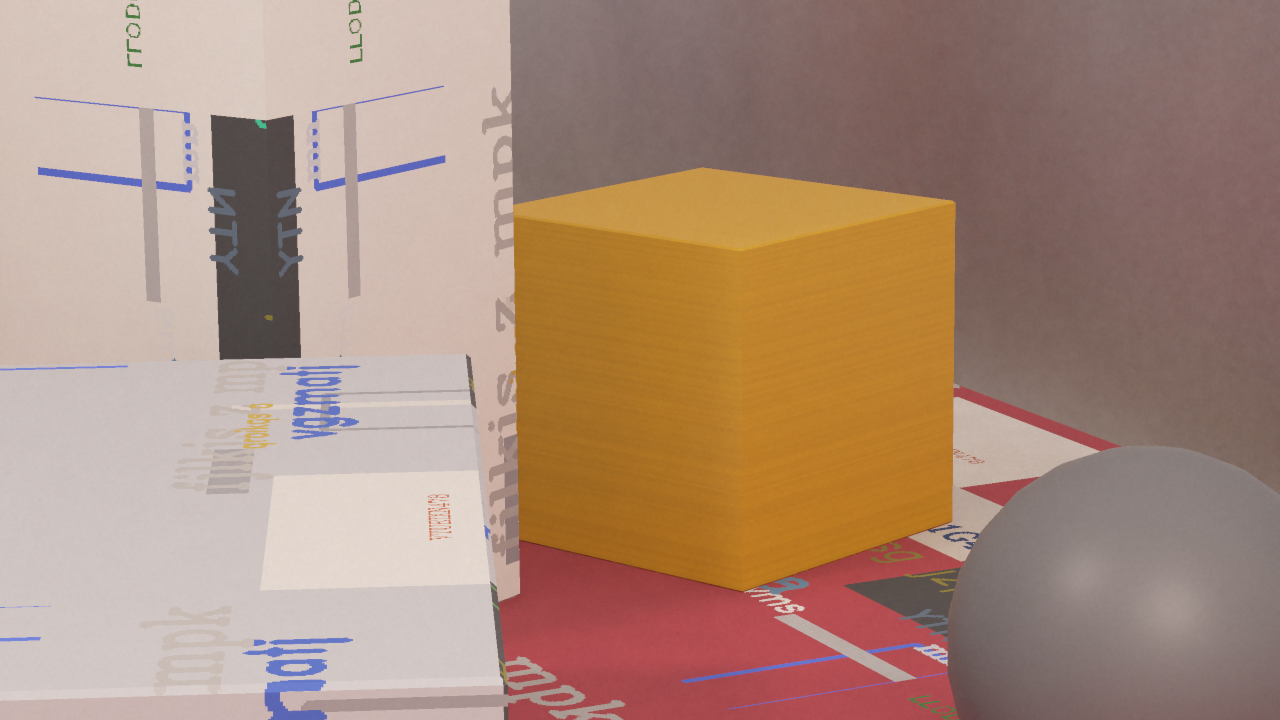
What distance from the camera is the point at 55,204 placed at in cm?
59.4

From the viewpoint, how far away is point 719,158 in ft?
3.323

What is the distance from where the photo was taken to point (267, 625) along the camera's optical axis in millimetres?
412

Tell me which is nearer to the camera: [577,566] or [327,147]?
[327,147]

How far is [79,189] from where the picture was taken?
23.25 inches

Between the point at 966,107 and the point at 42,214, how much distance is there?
34.6cm

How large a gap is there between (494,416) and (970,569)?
14.3 centimetres

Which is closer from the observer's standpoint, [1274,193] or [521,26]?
[1274,193]

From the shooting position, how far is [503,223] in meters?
0.619

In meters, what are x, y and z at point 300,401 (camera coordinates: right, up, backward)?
(-0.050, -0.006, -0.523)

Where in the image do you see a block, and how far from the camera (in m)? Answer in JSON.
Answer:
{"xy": [733, 373], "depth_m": 0.630}

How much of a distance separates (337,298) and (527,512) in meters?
0.099

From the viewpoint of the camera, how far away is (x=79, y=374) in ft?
1.779

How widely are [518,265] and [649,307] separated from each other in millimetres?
33

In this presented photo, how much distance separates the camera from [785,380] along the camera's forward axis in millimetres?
638

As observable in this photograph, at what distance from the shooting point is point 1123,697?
18.88 inches

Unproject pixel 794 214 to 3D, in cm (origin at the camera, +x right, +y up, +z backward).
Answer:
(2.8, 2.7, -65.7)
